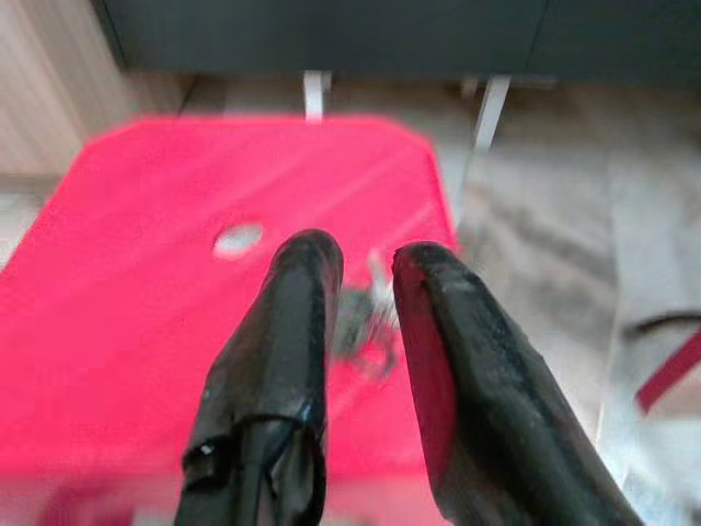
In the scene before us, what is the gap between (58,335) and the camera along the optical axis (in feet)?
0.71

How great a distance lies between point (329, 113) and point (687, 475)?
104.0cm

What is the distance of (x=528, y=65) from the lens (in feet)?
2.74

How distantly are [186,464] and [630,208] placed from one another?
1.08 m

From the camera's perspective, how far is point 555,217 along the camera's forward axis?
0.92 meters

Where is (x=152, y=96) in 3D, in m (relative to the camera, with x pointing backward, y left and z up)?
(-0.994, 0.446, 0.366)

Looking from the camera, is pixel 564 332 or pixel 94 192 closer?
pixel 94 192

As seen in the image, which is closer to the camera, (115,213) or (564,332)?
(115,213)

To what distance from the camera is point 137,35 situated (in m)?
0.81

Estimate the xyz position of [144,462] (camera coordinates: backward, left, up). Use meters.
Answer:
(-0.181, 0.085, -0.084)

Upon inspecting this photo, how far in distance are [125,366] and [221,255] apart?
0.08 meters

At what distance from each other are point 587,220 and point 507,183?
0.603 feet

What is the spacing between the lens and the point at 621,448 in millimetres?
622

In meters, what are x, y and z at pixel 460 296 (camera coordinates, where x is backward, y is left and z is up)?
(-0.067, -0.017, -0.006)

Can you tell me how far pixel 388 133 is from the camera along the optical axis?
0.34 meters

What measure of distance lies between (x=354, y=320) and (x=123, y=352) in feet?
0.37

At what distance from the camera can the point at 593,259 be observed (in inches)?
33.39

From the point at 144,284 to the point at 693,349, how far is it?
1.305 ft

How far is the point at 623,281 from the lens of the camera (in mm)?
815

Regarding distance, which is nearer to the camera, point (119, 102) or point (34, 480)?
point (34, 480)

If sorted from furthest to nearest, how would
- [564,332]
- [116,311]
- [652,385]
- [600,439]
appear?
[564,332] > [600,439] > [652,385] > [116,311]

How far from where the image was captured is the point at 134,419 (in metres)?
0.19

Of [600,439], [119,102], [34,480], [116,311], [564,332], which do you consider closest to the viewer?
[34,480]
